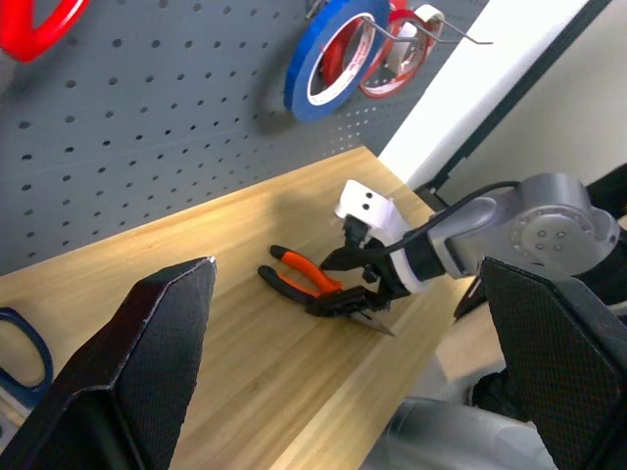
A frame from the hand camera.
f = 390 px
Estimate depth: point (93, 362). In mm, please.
about 61 millimetres

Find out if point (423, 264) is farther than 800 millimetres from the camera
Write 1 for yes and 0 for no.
0

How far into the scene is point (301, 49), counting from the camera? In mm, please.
about 294 millimetres

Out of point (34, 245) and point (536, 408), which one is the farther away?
point (34, 245)

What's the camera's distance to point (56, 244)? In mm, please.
about 313 millimetres

